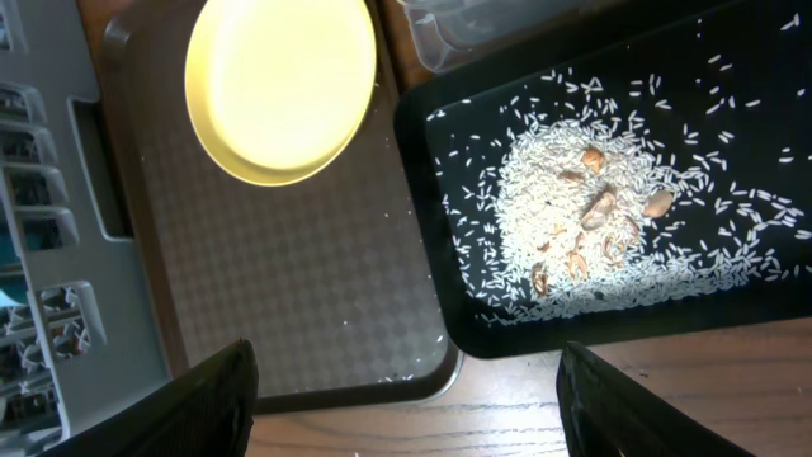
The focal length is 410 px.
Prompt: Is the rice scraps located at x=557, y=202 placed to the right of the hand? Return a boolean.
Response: true

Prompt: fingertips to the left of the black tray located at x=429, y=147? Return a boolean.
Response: true

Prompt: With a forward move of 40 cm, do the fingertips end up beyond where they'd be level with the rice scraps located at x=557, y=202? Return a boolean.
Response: true

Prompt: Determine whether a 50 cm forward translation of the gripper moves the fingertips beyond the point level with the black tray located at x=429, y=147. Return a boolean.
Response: true

